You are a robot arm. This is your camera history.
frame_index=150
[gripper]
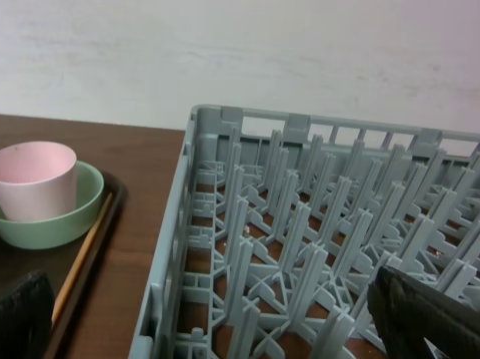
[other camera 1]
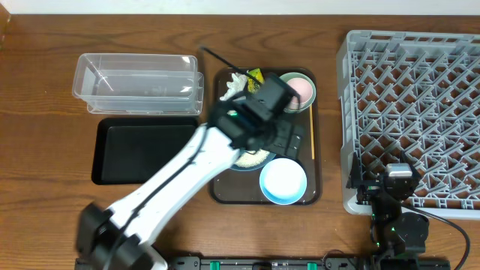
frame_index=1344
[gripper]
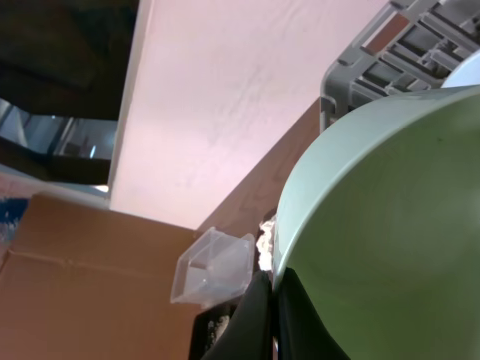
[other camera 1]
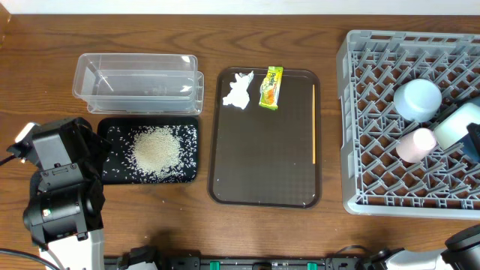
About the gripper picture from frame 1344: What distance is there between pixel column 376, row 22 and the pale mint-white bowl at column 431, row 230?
0.313 m.
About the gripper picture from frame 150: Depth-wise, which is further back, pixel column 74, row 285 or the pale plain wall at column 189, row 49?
The pale plain wall at column 189, row 49.
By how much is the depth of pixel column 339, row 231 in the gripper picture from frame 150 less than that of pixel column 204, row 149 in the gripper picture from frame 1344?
0.502 m.
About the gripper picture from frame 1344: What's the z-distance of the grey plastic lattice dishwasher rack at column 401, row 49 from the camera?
0.390 m.
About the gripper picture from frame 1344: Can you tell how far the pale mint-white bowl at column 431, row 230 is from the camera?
0.145 m.
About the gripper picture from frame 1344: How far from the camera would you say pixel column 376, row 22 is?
0.366 m.
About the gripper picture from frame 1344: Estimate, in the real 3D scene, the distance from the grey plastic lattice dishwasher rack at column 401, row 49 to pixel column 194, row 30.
0.351 m.
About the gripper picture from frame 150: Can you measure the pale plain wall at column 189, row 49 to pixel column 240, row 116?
0.174 m.
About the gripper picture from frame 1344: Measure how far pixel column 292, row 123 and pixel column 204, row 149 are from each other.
0.260 m.
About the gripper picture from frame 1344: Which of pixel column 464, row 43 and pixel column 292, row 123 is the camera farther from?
Pixel column 292, row 123.
